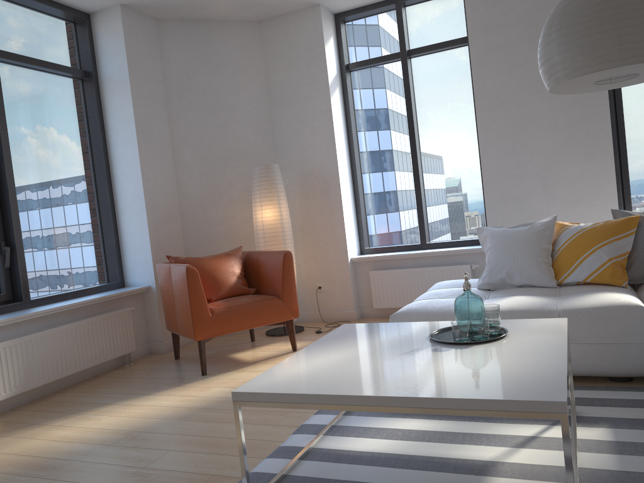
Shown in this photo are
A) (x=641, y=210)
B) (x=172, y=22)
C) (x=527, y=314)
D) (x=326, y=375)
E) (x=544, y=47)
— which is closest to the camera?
(x=326, y=375)

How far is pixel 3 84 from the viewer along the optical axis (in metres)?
4.17

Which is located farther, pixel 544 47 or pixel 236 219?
pixel 236 219

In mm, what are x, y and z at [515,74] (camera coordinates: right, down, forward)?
(1586, -1369, 4574)

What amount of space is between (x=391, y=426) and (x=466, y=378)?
90cm

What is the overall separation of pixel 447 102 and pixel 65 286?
3.75 meters

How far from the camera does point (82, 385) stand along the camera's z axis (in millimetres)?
4054

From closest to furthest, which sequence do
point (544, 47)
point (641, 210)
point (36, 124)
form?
1. point (544, 47)
2. point (36, 124)
3. point (641, 210)

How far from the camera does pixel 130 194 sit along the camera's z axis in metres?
4.84

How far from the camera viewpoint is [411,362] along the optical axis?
208 cm

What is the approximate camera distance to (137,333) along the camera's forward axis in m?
4.77

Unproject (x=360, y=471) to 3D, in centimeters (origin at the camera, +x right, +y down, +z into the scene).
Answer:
(15, 90, 219)

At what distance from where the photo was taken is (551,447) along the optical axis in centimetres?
221

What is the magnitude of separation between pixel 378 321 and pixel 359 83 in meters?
2.37

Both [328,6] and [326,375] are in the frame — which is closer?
[326,375]

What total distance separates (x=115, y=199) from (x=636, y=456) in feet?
14.1

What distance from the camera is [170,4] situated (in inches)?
190

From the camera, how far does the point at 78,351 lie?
4.07m

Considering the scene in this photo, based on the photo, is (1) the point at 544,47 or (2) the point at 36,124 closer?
(1) the point at 544,47

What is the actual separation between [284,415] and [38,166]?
2.91 m

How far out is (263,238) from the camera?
4.99m

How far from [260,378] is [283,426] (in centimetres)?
81

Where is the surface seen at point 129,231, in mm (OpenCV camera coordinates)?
(-1679, -85, 4874)
